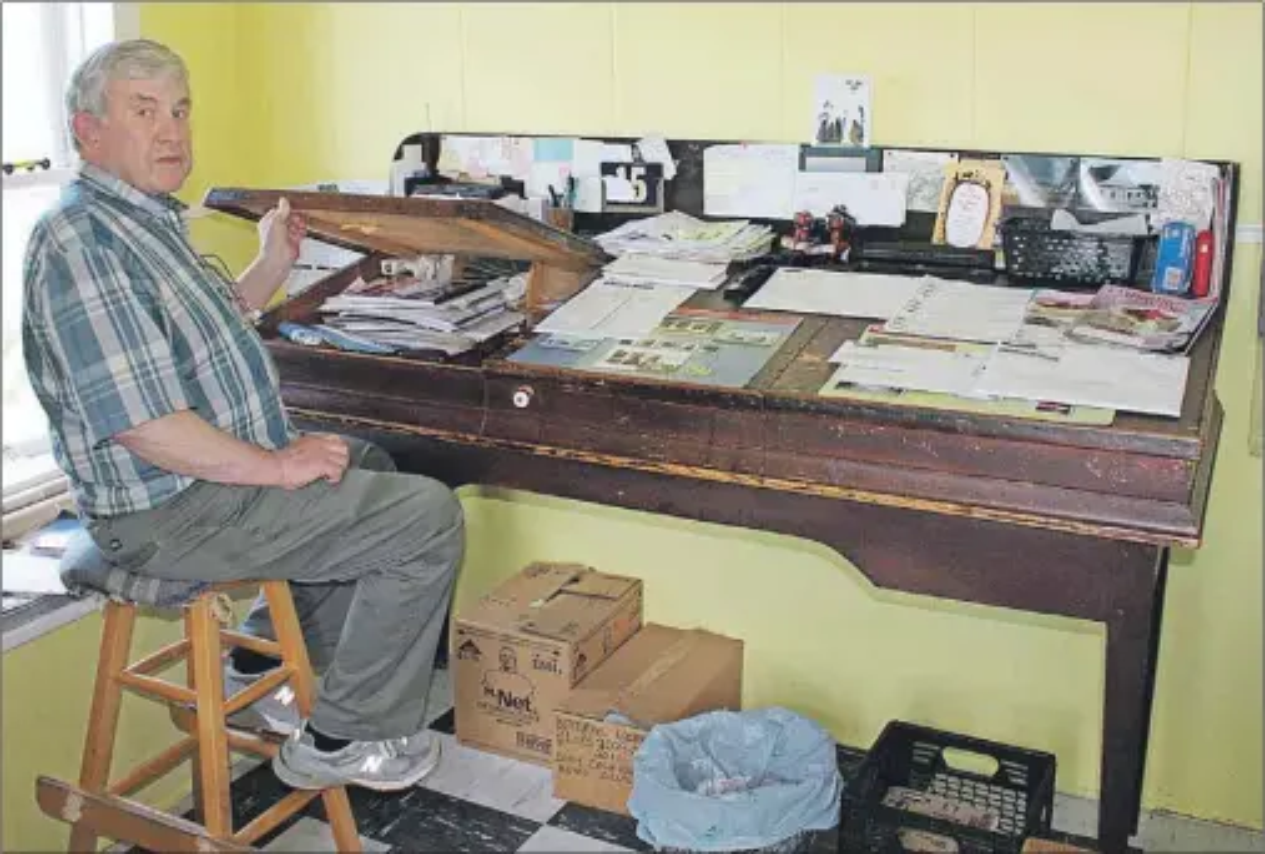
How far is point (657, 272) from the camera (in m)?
2.844
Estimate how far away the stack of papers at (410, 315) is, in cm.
273.8
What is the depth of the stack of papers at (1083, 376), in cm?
227.3
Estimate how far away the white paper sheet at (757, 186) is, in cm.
307.0
